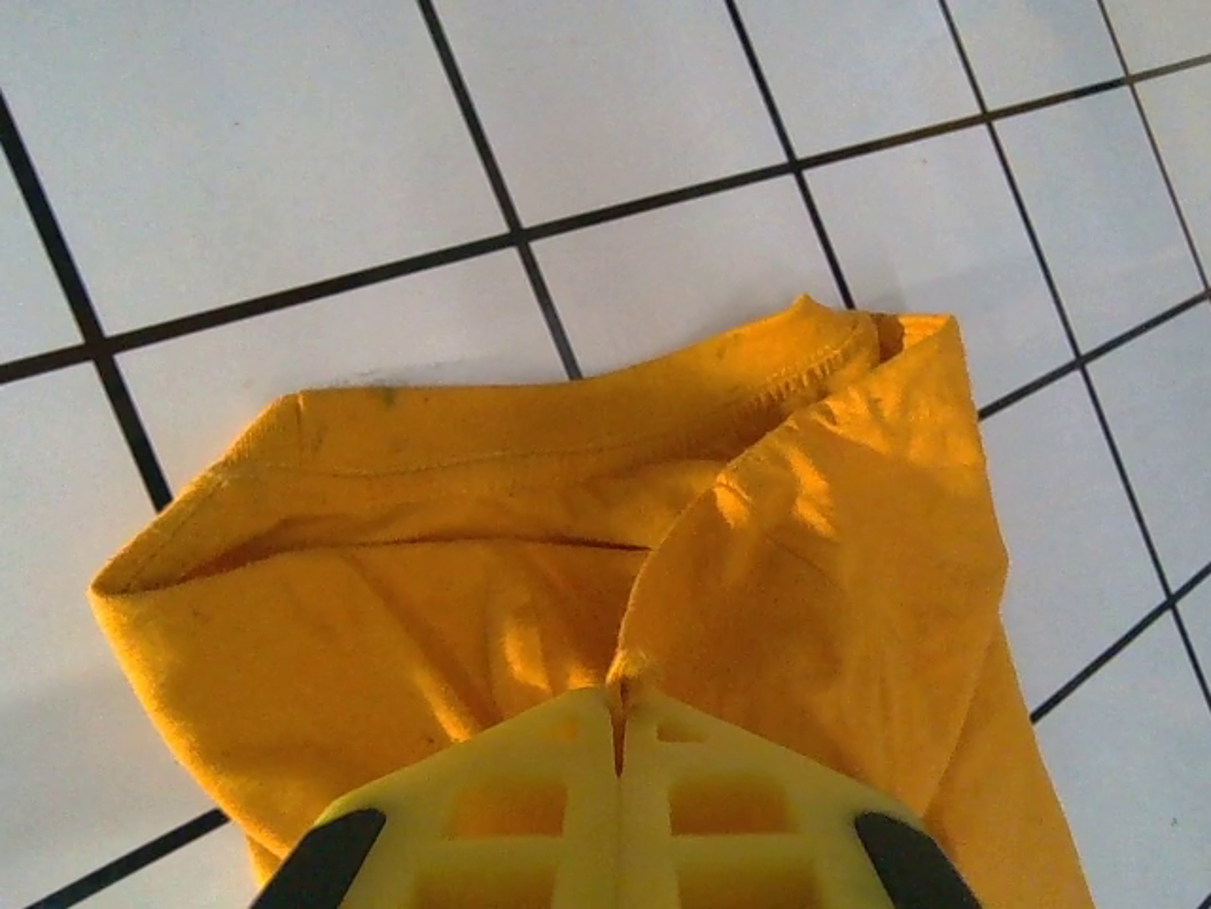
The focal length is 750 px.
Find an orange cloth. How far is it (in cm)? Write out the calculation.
Pixel: (750, 512)
Edges: (172, 748), (1000, 592)
Size in pixels = sqrt((1000 - 172)**2 + (748 - 592)**2) = 843 px
Actual size ~ 19.9 cm
Distance from the camera = focal length * actual size / size in pixels = 750 * 19.9 / 843 = 17.7 cm
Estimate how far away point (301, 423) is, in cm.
16.3
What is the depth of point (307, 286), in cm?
17.4
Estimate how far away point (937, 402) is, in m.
0.207
